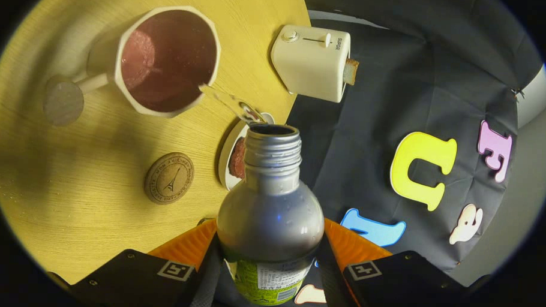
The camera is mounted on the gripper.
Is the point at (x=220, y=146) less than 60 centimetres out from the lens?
Yes.
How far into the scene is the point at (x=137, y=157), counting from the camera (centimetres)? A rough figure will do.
20 centimetres.
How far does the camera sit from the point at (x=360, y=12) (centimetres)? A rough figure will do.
64 centimetres.
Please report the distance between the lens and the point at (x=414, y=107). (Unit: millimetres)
629 millimetres.
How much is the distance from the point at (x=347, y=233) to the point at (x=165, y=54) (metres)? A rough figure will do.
0.22 metres.
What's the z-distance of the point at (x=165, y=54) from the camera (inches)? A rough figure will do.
5 inches.
